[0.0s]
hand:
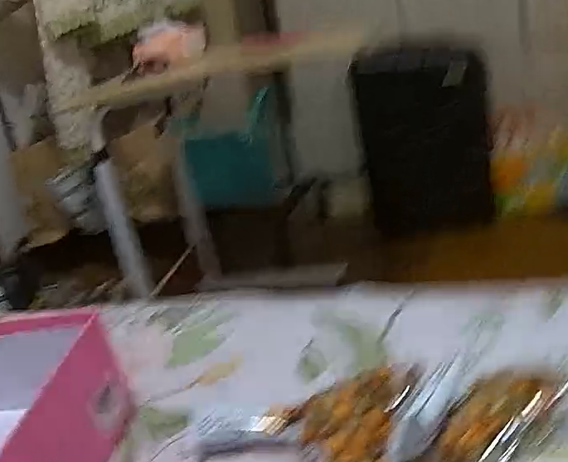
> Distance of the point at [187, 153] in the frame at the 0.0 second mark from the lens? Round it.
Roughly 1.6 m.
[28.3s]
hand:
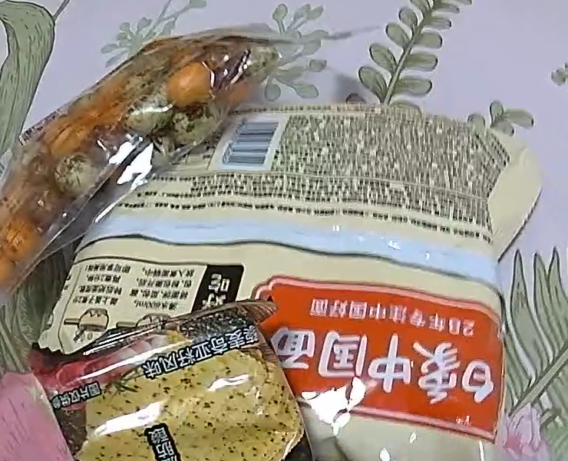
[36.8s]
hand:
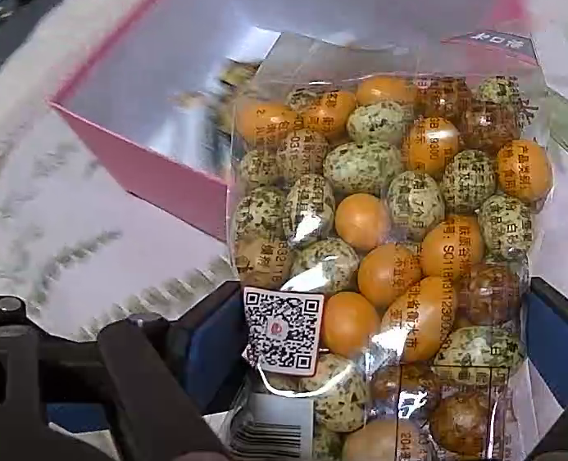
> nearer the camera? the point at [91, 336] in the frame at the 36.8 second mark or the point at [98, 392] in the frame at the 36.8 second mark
That's the point at [98, 392] in the frame at the 36.8 second mark.
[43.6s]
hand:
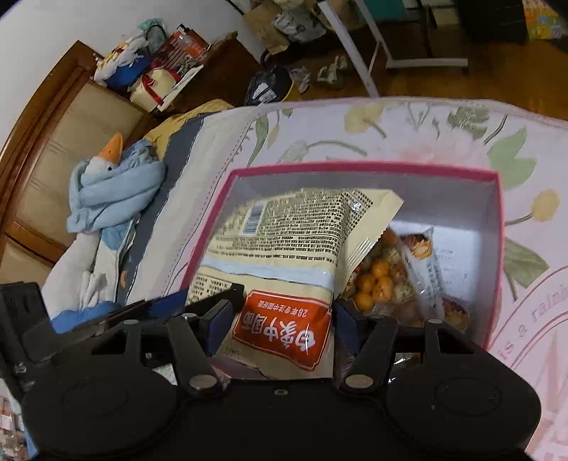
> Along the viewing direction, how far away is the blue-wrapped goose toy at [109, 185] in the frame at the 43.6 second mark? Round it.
0.6 m from the camera.
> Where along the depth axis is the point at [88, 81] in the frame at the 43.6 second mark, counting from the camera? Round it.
It's about 0.7 m away.
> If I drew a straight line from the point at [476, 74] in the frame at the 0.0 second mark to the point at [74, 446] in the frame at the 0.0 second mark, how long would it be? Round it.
About 1.4 m apart.
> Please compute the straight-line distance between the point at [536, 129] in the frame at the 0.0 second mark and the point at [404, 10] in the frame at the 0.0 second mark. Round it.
Best guess: 0.5 m.
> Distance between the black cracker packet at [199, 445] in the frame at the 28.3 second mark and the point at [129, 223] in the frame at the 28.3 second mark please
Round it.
Just about 0.1 m.
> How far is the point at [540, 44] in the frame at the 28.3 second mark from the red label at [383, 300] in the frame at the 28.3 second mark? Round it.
It comes to 0.2 m.
